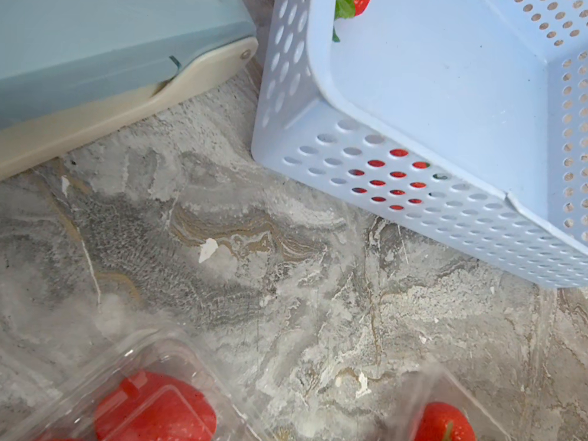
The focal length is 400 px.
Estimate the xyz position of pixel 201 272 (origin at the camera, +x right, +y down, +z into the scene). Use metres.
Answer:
(-0.043, 0.025, 0.194)

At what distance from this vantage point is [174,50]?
163 mm

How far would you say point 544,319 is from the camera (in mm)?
341

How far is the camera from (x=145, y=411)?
0.452ft

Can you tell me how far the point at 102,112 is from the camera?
174 mm

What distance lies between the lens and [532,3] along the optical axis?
353 millimetres

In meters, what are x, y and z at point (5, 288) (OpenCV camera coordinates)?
(-0.106, 0.025, 0.157)

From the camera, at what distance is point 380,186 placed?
8.32 inches

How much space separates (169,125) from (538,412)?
1.155ft

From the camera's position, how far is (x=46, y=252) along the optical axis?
0.166m

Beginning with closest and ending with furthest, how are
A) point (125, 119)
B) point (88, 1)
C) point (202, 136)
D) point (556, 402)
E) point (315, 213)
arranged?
point (88, 1), point (125, 119), point (202, 136), point (315, 213), point (556, 402)

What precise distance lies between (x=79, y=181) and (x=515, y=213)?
0.684ft

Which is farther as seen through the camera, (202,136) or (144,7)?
(202,136)

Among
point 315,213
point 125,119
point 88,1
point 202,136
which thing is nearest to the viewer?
point 88,1

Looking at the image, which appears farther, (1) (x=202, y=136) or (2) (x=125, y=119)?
(1) (x=202, y=136)

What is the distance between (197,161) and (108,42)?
72 mm

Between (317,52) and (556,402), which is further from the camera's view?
(556,402)

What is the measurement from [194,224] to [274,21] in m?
0.109

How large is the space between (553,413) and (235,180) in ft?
1.114

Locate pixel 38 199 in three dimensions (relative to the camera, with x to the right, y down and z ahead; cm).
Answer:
(-9.9, -0.6, 16.9)

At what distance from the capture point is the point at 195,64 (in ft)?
0.586

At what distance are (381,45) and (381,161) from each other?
0.446 feet

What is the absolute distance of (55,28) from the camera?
130mm
